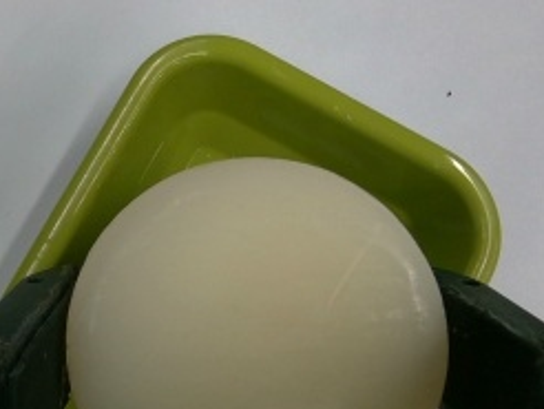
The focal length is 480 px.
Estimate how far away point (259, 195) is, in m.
0.078
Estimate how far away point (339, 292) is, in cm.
7.5
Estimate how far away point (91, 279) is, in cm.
8.1
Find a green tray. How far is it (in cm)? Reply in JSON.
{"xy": [217, 102], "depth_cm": 12.7}
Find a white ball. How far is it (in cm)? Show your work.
Location: (257, 328)
Opposite edges: (69, 344), (445, 344)
Size in the image = 445 - 69 = 376 px
Physical size ≈ 6.2 cm
Distance = focal length * physical size / size in the image = 480 * 6.2 / 376 = 7.9 cm
